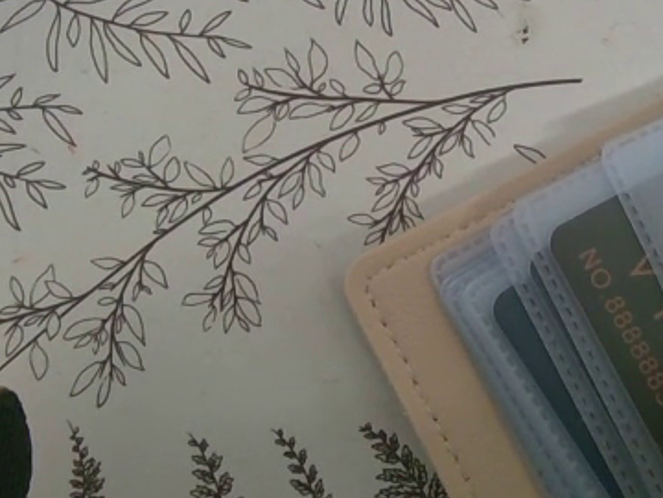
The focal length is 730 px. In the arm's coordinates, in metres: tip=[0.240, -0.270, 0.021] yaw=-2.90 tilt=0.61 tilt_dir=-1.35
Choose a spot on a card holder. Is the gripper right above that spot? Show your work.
Card holder: at (479, 296)
Going straight down, the gripper lands at: (372, 400)
Error right in the image ≈ 0.016 m
Error up in the image ≈ 0.015 m
Image right, in the arm's axes = (cos(yaw), sin(yaw)) = (cos(-2.90), sin(-2.90)) = (-0.971, -0.239)
Image up, in the arm's axes = (-sin(yaw), cos(yaw)) = (0.239, -0.971)
Move = error right · image right + error up · image up = 0.016 · (-0.971, -0.239) + 0.015 · (0.239, -0.971) = (-0.012, -0.018) m
Goal = tip + move = (0.240, -0.270) + (-0.012, -0.018) = (0.228, -0.288) m
Distance to move = √((-0.012)² + (-0.018)²) = 0.022 m
Lined up (within 0.02 m)? 0.022 ≥ 0.02, so no
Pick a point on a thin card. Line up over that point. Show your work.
Thin card: at (597, 249)
Going straight down, the gripper lands at: (372, 400)
Error right in the image ≈ 0.031 m
Error up in the image ≈ 0.021 m
Image right, in the arm's axes = (cos(yaw), sin(yaw)) = (cos(-2.90), sin(-2.90)) = (-0.971, -0.239)
Image up, in the arm's axes = (-sin(yaw), cos(yaw)) = (0.239, -0.971)
Move = error right · image right + error up · image up = 0.031 · (-0.971, -0.239) + 0.021 · (0.239, -0.971) = (-0.025, -0.028) m
Goal = tip + move = (0.240, -0.270) + (-0.025, -0.028) = (0.215, -0.298) m
Distance to move = √((-0.025)² + (-0.028)²) = 0.038 m
Already lined up (within 0.02 m)? 0.038 ≥ 0.02, so no
